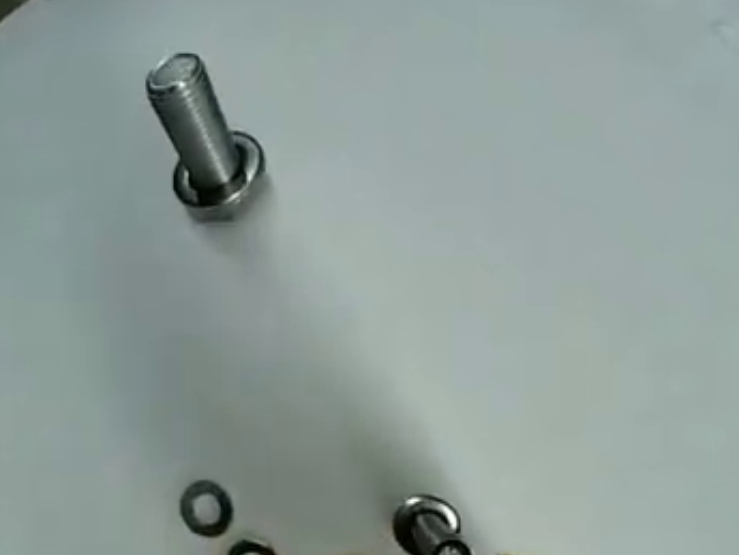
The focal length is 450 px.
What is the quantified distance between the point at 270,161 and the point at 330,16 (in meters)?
0.11

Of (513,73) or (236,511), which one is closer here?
(236,511)

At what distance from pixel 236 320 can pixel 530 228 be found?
11.6cm

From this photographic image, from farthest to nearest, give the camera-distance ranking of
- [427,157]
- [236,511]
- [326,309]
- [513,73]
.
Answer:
1. [513,73]
2. [427,157]
3. [326,309]
4. [236,511]

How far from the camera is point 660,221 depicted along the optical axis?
6.85 inches

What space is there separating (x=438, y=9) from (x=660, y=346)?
217mm

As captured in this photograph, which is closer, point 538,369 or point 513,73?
point 538,369

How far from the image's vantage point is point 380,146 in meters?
0.19

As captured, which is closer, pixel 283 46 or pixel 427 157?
pixel 427 157

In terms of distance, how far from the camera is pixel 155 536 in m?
0.13

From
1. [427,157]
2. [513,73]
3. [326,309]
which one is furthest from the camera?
[513,73]

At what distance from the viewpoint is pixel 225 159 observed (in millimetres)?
154

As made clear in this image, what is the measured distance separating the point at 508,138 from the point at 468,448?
13.4 centimetres

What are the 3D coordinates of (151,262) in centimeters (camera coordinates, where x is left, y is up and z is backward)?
(8.8, 0.9, -16.8)

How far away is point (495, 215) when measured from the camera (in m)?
0.17

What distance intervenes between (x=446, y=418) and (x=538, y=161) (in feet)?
0.39

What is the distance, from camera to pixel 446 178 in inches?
7.09

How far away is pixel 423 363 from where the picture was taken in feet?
0.49

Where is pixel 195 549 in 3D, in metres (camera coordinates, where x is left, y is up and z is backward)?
(0.061, -0.088, -0.124)

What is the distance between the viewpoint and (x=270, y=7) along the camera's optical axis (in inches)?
9.41

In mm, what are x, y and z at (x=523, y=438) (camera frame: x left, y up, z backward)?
(-52, -53, -138)

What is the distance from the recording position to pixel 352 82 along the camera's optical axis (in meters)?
0.20

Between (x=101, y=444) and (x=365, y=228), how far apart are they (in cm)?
12.9
